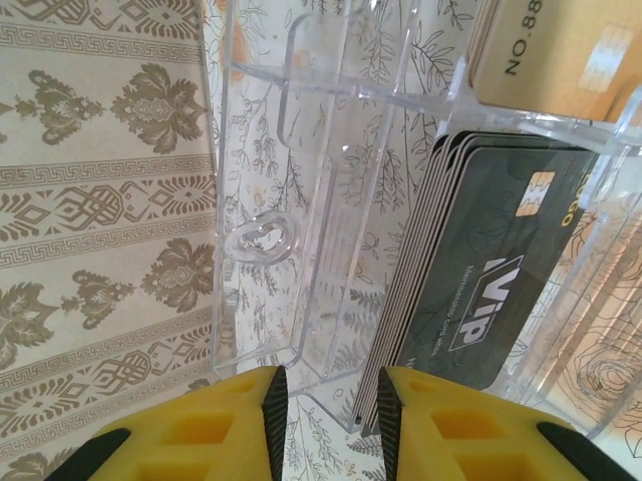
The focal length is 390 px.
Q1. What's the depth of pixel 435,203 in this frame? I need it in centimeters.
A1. 8 centimeters

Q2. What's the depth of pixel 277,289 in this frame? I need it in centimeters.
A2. 28 centimeters

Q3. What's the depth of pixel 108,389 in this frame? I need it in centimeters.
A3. 32 centimeters

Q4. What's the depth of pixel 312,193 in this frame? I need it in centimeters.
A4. 23 centimeters

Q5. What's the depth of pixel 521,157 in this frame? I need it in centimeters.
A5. 8 centimeters

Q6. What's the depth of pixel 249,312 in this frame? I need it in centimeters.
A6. 32 centimeters

